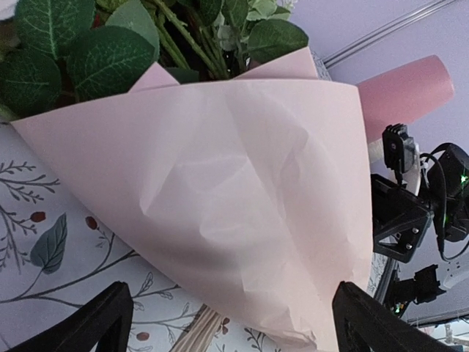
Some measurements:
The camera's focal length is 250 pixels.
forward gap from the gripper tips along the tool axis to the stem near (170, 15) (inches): 3.6
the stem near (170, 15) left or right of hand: left
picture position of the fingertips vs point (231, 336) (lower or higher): higher
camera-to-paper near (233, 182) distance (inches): 3.8
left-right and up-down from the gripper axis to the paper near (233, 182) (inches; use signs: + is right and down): [0.0, -1.7]
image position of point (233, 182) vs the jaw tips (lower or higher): higher
